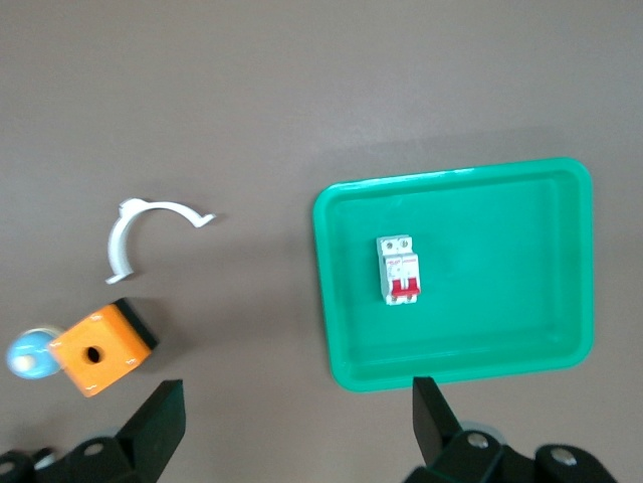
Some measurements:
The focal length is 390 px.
With 20 cm more along my pointing direction, would I still be short of the tray at (342, 302)? (yes/no)
Answer:
yes
How far must I translate sideways so my jaws align with the tray at (342, 302)? Tell me briefly.
Answer:
Maybe 3.7 cm to the right.
